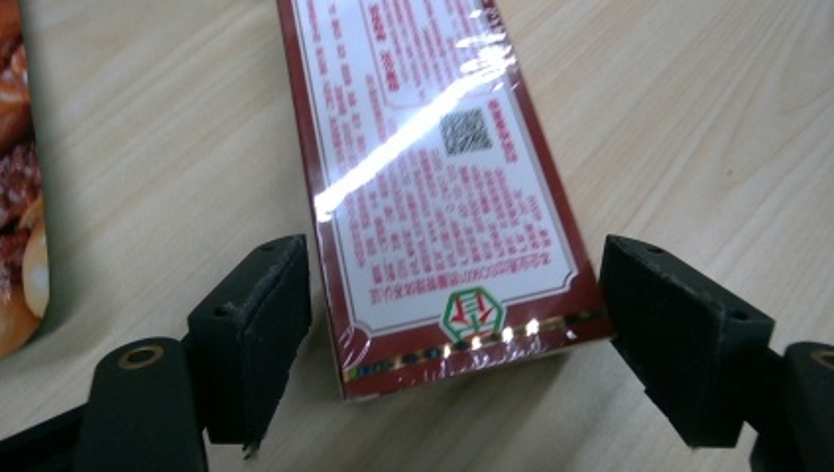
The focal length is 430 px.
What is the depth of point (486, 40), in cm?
11.3
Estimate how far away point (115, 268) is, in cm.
11.5
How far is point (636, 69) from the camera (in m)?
0.144
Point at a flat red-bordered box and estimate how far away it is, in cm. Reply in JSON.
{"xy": [433, 185], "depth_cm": 10.0}
